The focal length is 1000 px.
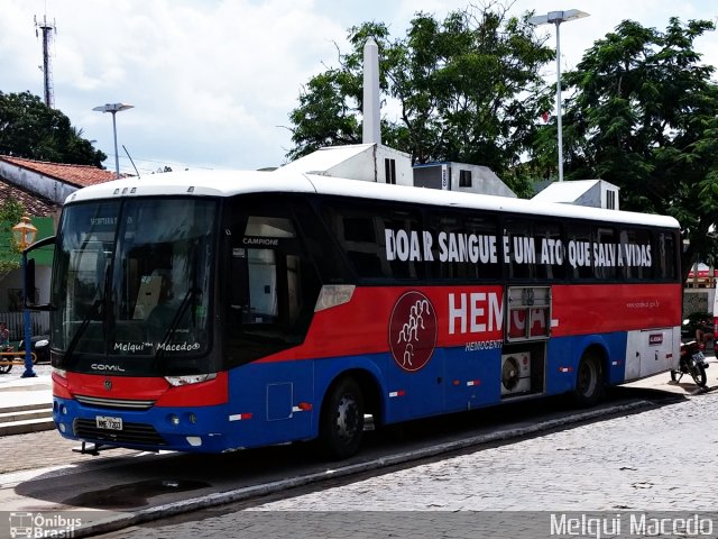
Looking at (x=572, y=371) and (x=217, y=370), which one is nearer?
(x=217, y=370)

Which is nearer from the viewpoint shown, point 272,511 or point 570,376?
point 272,511

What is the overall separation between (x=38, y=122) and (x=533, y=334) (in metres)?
62.7

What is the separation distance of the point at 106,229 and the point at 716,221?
27.9 m

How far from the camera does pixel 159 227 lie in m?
10.0

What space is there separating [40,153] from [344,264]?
62.2 m

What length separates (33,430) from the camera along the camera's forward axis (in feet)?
49.6

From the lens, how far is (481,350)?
542 inches

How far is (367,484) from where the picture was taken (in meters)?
10.1

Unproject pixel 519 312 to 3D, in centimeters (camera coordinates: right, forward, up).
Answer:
(235, 1455, -63)

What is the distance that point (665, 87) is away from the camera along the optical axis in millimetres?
35188

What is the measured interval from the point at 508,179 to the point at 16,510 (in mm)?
31628

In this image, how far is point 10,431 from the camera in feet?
48.4

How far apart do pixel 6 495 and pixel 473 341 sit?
650 centimetres

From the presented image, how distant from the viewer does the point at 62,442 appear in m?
13.6

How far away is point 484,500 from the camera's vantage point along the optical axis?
9016 millimetres

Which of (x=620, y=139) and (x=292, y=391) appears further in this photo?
(x=620, y=139)

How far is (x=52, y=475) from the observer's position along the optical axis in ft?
35.0

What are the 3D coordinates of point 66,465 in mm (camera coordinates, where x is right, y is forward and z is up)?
(-3339, 11375, -2237)

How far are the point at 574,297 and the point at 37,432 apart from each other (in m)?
8.56

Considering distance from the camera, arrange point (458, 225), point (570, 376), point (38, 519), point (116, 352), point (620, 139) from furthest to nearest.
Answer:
point (620, 139) > point (570, 376) > point (458, 225) > point (116, 352) > point (38, 519)

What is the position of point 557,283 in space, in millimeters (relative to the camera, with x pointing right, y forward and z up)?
(3061, 15391, -217)

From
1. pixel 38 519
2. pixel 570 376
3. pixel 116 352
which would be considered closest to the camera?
pixel 38 519
